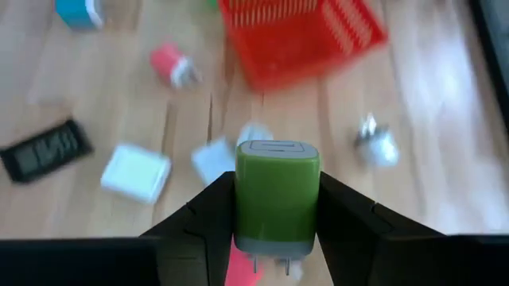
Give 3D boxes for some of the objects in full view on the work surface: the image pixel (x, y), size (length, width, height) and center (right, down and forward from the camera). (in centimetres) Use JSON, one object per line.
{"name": "pink object", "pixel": [174, 67], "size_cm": [4.1, 3.0, 3.2], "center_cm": [-8.2, -7.4, 26.3]}
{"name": "silver metal object", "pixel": [374, 143], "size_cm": [6.0, 3.7, 3.0], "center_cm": [12.6, -0.2, 27.9]}

